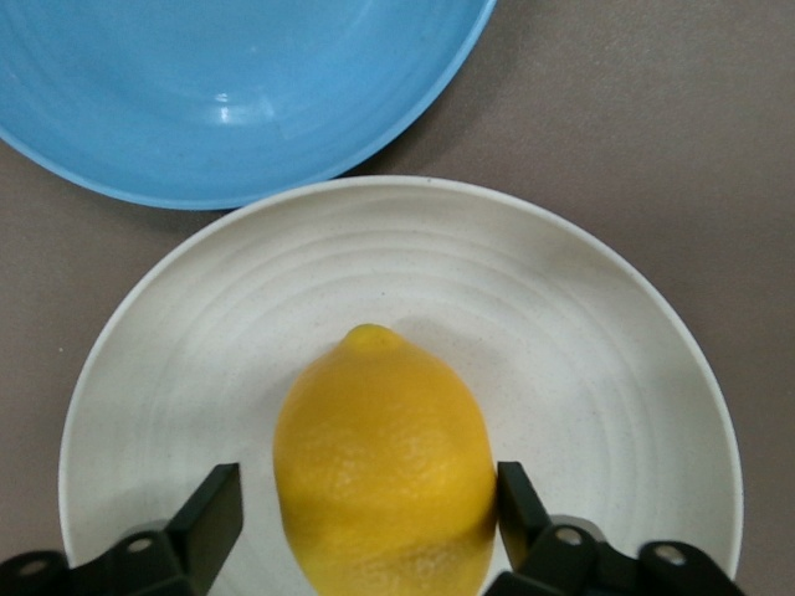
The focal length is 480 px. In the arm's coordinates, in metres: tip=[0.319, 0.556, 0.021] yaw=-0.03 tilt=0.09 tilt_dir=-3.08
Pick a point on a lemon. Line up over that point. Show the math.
Lemon: pixel (383, 461)
Where the gripper would land: (369, 474)
Error right in the image ~ 0.010 m
Error up in the image ~ 0.024 m
Image right, in the arm's axes = (cos(yaw), sin(yaw)) = (cos(-0.03), sin(-0.03)) = (1.000, -0.030)
Image up, in the arm's axes = (-sin(yaw), cos(yaw)) = (0.030, 1.000)
Move = error right * image right + error up * image up = 0.010 * (1.000, -0.030) + 0.024 * (0.030, 1.000) = (0.011, 0.024) m
Target = tip + move = (0.319, 0.556) + (0.011, 0.024) = (0.330, 0.580) m
Distance to move = sqrt(0.011**2 + 0.024**2) = 0.026 m
Already lined up (within 0.02 m)? 0.026 >= 0.02, so no
